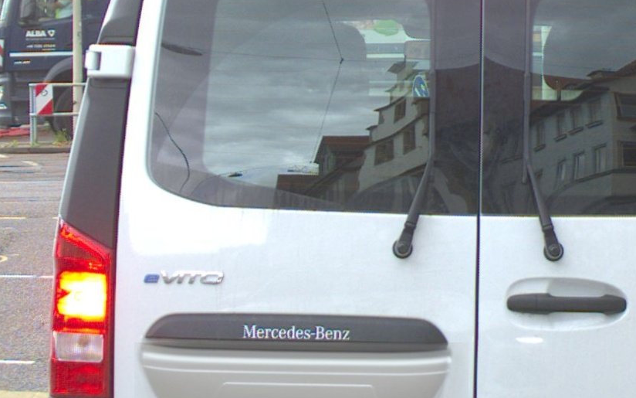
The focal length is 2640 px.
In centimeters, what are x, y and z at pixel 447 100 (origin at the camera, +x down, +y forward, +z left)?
(-20, 541, -26)

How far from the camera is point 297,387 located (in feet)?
18.1

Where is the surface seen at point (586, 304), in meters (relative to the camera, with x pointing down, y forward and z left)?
(0.21, 5.42, -0.55)

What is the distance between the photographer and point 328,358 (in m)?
5.44

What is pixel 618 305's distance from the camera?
545cm

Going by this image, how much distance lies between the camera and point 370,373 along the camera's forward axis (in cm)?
548

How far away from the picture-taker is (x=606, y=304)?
5428 mm

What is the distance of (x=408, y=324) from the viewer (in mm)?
5451

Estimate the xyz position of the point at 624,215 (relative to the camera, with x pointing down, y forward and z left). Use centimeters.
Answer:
(3, 537, -62)

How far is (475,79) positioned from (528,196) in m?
0.28

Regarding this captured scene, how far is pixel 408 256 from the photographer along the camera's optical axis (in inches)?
214

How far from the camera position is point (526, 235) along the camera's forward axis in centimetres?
537

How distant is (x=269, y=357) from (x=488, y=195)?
556 mm

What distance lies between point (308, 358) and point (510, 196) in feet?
1.74

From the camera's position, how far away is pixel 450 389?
543cm

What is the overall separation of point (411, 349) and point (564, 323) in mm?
319
